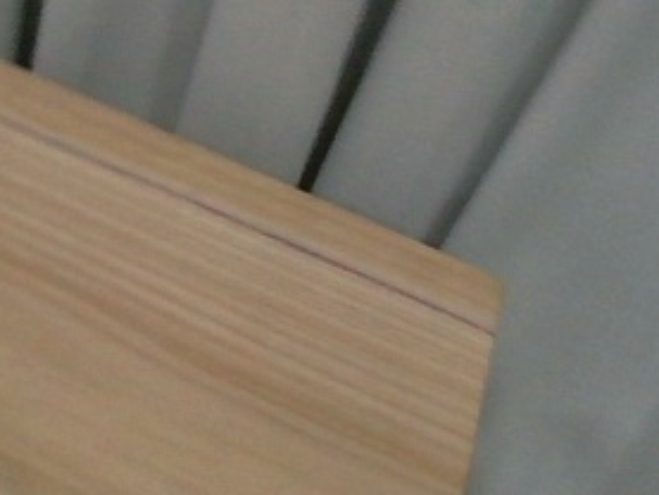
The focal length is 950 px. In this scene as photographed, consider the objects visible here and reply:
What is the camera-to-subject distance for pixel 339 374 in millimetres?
334

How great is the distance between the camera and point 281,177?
47.6 centimetres

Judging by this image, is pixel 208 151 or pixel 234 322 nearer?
pixel 234 322

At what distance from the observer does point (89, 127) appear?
42.5 cm

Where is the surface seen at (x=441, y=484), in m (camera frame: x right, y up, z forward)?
(0.033, -0.073, 0.306)

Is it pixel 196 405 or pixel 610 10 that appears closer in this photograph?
pixel 196 405

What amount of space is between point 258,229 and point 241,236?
0.039 feet

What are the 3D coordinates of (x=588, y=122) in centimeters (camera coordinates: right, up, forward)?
(11.1, 5.5, 42.9)

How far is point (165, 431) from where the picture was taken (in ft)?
0.927

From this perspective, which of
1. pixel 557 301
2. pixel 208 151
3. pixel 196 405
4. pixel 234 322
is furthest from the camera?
pixel 557 301

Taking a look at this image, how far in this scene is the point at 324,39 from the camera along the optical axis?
16.96 inches

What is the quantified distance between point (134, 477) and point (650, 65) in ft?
0.905

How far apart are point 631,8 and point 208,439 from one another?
24.5 centimetres

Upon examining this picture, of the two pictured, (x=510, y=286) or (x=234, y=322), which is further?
(x=510, y=286)

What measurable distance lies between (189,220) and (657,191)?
21.0cm

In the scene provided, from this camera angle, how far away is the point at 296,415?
309 mm

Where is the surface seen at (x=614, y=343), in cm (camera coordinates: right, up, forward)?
(13.8, -4.6, 49.1)

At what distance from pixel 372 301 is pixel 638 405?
0.640 ft

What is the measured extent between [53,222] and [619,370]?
296mm

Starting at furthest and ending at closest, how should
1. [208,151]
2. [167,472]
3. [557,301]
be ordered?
[557,301]
[208,151]
[167,472]

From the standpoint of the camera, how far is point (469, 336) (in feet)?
1.259

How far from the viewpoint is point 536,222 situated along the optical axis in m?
0.463

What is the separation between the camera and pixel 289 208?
0.421 metres
